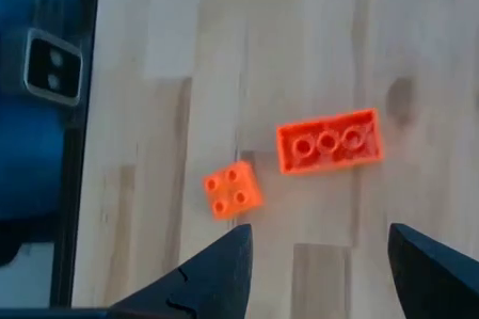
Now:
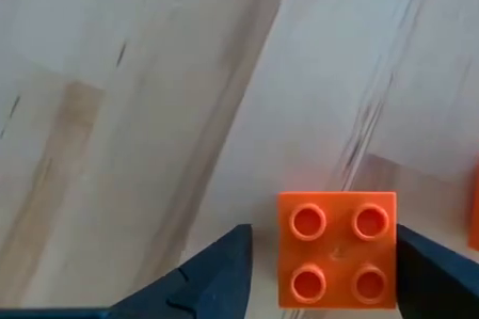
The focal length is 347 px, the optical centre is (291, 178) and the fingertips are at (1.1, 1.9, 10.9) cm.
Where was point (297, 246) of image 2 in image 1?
[212, 194]
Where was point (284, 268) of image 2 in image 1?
[210, 204]
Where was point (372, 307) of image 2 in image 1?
[245, 205]
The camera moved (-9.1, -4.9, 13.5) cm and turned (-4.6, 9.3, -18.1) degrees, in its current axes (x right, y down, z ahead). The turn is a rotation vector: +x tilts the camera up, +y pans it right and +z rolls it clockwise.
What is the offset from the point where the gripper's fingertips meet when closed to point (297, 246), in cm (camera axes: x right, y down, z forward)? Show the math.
In image 1: (212, 194)
Lens distortion: small
With the camera's turn undone = (212, 194) rotated by (4.6, -9.3, 18.1) degrees = (154, 131)
Parallax in x = 154 − 297 = -143 px
Pixels from centre = 154 − 291 = -137 px
Depth = (focal length × move right − pixels from centre × move ahead) ÷ parallax = (347 × (-9.1) − (-137) × 13.5) ÷ (-143) = (-3157.7 − (-1849.5)) ÷ (-143) = -1308.2 ÷ (-143) = 9.1 cm
Right of the camera = (x − centre x) × depth ÷ focal length = (297 − 291) × 9.1 ÷ 347 = 0.2 cm
Down from the camera = (y − centre y) × depth ÷ focal length = (246 − 178) × 9.1 ÷ 347 = 1.8 cm
Offset = (right, down, depth) − fingertips = (0.2, 1.8, 9.1) − (1.1, 1.9, 10.9) = (-0.9, -0.1, -1.8) cm
If I closed now, would that point be between the fingertips? yes
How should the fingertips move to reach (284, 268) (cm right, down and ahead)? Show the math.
In image 1: (210, 204)
Lens distortion: small
With the camera's turn undone = (210, 204) rotated by (4.6, -9.3, 18.1) degrees = (149, 140)
Parallax in x = 149 − 284 = -135 px
Pixels from centre = 149 − 291 = -142 px
Depth = (focal length × move right − pixels from centre × move ahead) ÷ parallax = (347 × (-9.1) − (-142) × 13.5) ÷ (-135) = (-3157.7 − (-1917)) ÷ (-135) = -1240.7 ÷ (-135) = 9.2 cm
Right of the camera = (x − centre x) × depth ÷ focal length = (284 − 291) × 9.2 ÷ 347 = -0.2 cm
Down from the camera = (y − centre y) × depth ÷ focal length = (268 − 178) × 9.2 ÷ 347 = 2.4 cm
Offset = (right, down, depth) − fingertips = (-0.2, 2.4, 9.2) − (1.1, 1.9, 10.9) = (-1.3, 0.5, -1.7) cm
If I closed now, would that point be between the fingertips? yes
